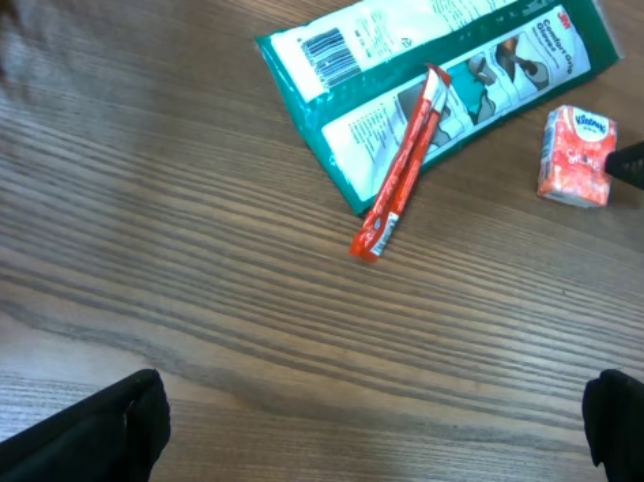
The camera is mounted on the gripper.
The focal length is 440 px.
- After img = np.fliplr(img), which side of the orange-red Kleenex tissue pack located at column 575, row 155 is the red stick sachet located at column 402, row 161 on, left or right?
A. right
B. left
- A. right
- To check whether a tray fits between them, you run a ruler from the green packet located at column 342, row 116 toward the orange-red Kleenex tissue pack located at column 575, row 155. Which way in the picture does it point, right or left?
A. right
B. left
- A. right
